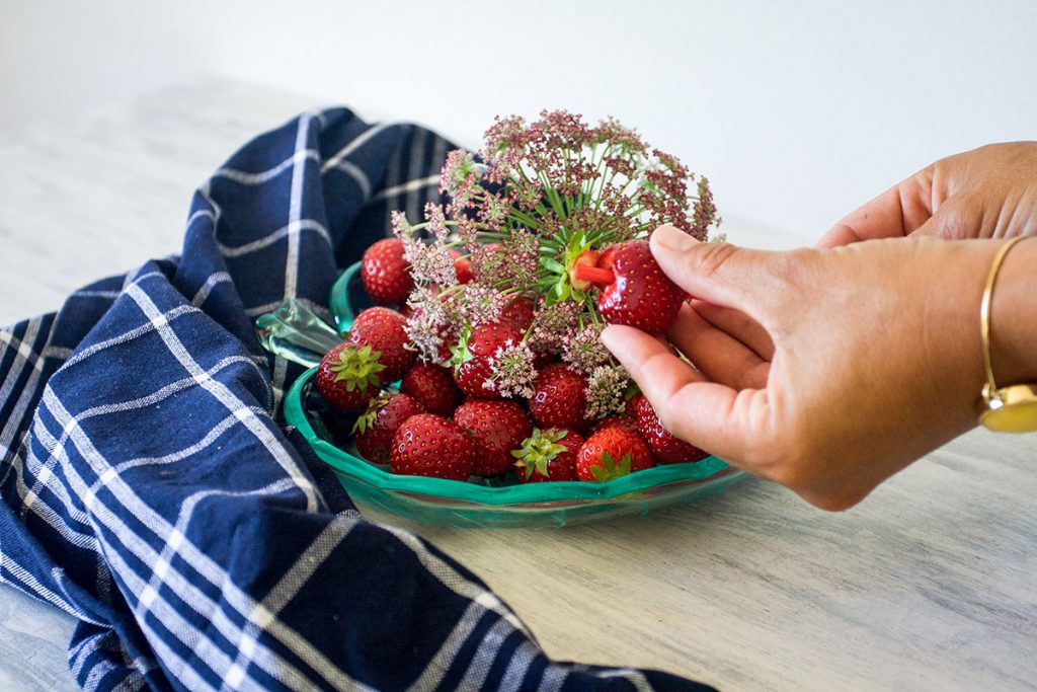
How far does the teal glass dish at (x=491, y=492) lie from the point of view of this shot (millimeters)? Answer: Roughly 713 mm.
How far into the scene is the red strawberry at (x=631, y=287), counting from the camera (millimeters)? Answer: Its depth is about 706 mm.
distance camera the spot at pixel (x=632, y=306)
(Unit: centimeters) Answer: Roughly 70.8 cm.
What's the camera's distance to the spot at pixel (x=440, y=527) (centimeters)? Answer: About 74.9 cm from the camera.
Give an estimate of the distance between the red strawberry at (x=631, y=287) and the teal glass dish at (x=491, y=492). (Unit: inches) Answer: Roughly 4.2 in in a straight line.
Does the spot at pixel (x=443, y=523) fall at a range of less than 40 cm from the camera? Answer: No
